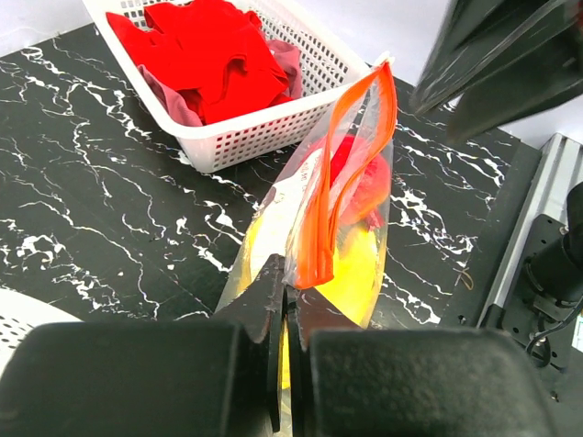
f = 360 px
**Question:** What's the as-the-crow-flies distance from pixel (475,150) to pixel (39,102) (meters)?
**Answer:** 0.627 m

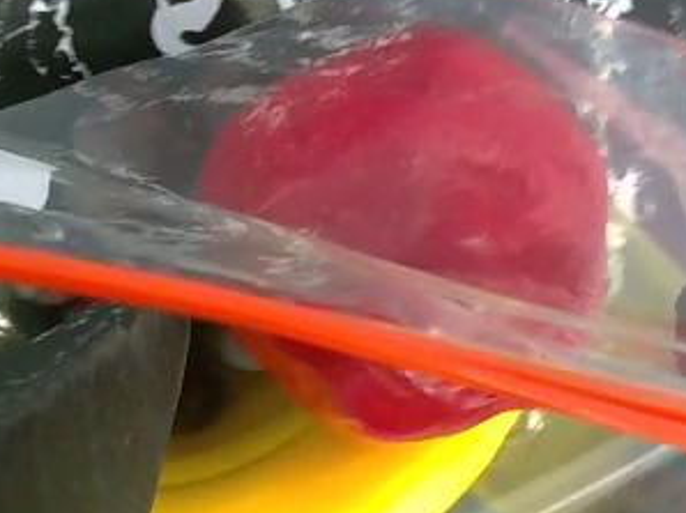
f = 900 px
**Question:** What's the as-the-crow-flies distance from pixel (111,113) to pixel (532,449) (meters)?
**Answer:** 0.247 m

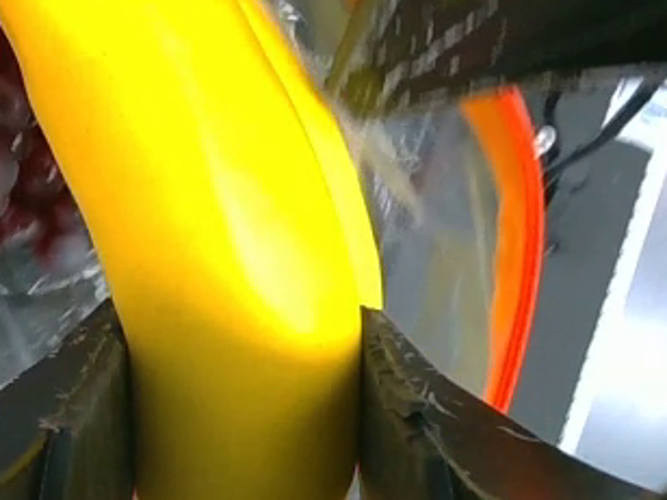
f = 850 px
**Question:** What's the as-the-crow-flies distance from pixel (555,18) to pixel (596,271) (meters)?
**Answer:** 0.336 m

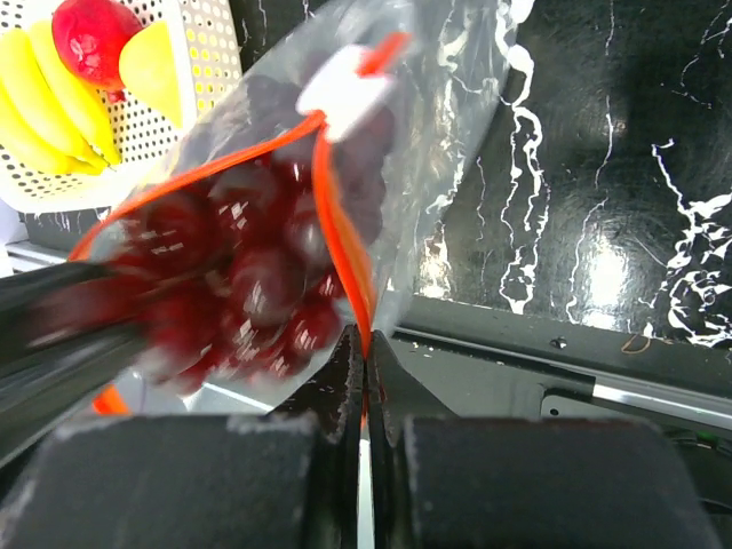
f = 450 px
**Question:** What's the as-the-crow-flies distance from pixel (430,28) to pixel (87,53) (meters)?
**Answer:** 0.291 m

